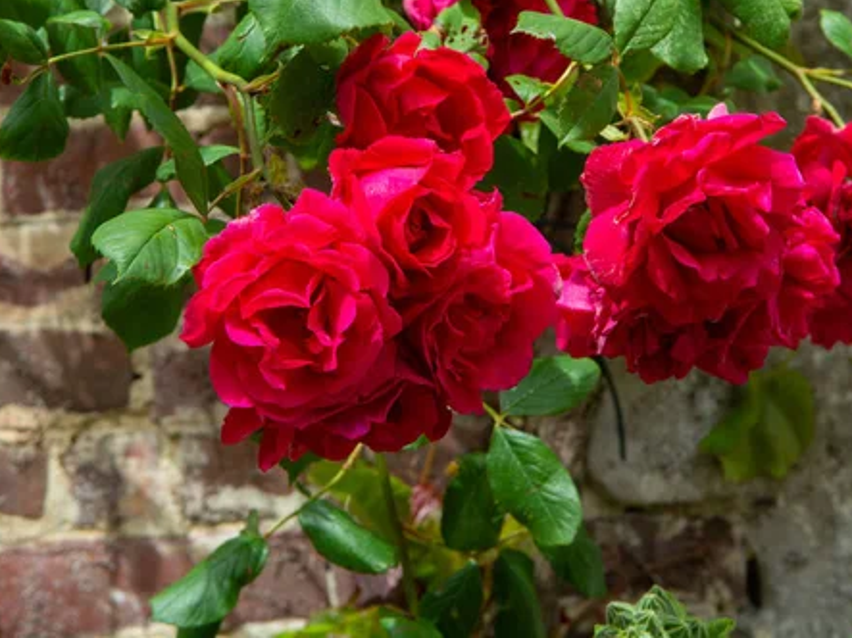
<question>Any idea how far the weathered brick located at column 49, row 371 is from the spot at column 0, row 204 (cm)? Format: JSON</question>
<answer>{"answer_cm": 12.2}</answer>
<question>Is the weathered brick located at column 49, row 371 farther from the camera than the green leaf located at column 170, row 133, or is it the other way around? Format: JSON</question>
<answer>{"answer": "weathered brick"}</answer>
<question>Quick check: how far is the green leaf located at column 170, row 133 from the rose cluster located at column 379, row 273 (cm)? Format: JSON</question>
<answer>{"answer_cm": 14.9}</answer>
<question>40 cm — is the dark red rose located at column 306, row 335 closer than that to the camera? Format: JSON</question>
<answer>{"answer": false}</answer>
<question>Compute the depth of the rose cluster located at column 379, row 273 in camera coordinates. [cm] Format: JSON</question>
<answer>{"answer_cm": 83.1}</answer>
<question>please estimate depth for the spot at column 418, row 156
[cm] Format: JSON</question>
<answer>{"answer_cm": 85.9}</answer>
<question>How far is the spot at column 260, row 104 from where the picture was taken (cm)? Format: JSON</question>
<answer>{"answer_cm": 96.1}</answer>
